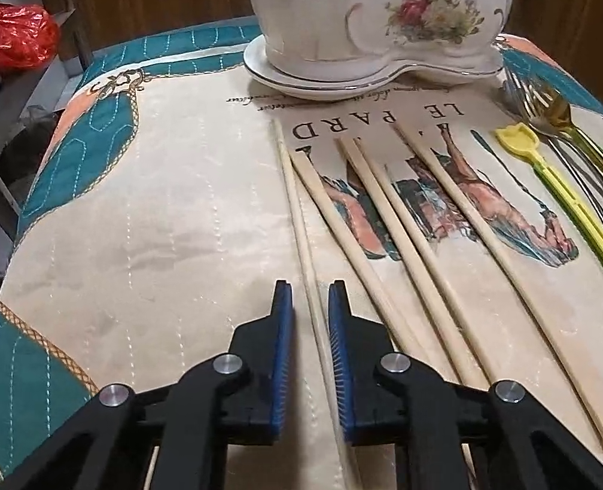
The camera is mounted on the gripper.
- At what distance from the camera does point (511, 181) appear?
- 169 mm
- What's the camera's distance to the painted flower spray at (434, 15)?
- 167 mm
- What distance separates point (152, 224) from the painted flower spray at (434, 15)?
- 184 mm
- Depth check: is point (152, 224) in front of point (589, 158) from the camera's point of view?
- yes
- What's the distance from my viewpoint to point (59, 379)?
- 108 mm
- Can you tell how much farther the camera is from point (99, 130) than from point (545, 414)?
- 137 mm
